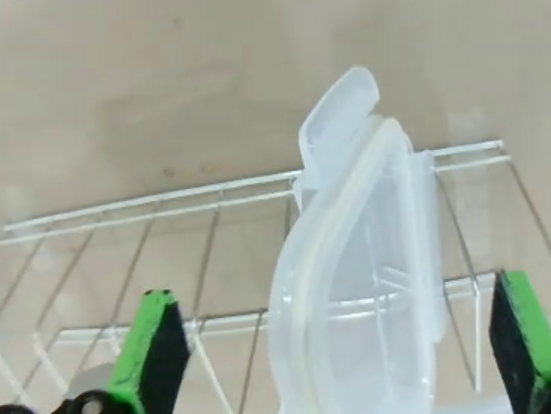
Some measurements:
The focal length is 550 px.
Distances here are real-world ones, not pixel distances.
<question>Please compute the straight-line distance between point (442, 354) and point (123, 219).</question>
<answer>The real-world distance between point (442, 354) and point (123, 219) is approximately 210 mm.</answer>
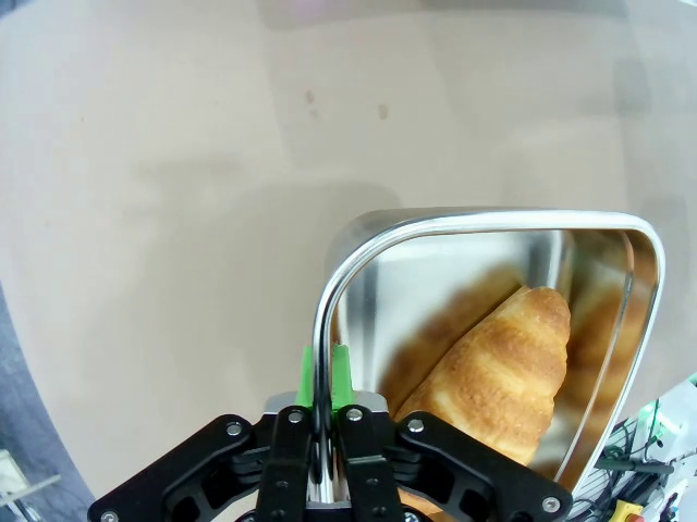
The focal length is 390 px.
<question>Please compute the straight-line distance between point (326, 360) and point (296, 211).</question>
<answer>The real-world distance between point (326, 360) and point (296, 211) is approximately 193 mm.</answer>
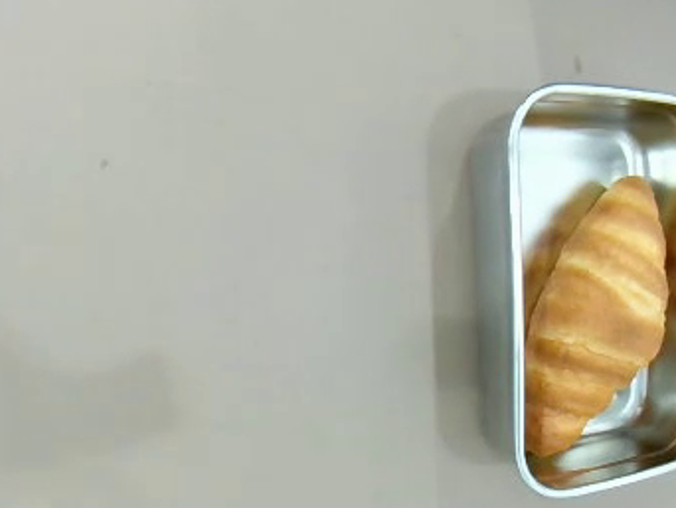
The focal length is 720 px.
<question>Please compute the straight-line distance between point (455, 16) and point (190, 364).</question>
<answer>The real-world distance between point (455, 16) and point (190, 364) is approximately 214 mm.</answer>
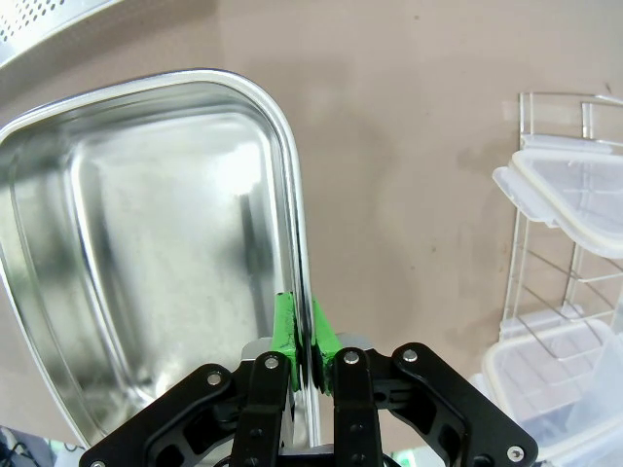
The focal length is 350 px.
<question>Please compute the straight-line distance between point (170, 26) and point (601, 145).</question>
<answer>The real-world distance between point (170, 26) and point (601, 145) is approximately 446 mm.</answer>
